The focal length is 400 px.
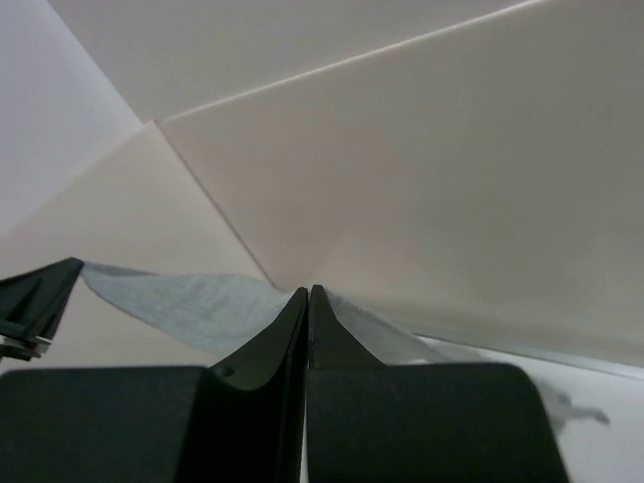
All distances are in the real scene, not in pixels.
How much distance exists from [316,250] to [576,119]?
533 mm

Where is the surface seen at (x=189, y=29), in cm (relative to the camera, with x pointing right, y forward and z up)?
(-19.6, 57.4, 31.5)

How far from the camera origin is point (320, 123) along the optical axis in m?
0.571

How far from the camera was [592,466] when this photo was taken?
530 mm

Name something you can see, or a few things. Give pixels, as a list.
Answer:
- grey fabric (191, 307)

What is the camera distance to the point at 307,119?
580mm

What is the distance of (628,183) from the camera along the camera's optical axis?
410mm

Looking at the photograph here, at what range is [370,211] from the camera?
652 millimetres

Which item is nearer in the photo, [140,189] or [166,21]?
[166,21]

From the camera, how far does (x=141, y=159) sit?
793mm

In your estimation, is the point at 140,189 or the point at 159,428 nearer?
the point at 159,428

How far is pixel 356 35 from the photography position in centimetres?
45.3

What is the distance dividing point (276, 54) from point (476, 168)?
0.303 m

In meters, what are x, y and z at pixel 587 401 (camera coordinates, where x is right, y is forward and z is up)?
(0.397, 0.589, -0.236)

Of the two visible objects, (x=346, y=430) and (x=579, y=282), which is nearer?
(x=346, y=430)

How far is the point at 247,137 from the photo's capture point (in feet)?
2.235

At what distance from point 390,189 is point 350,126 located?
11.3 centimetres

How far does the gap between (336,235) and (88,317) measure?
19.21 inches
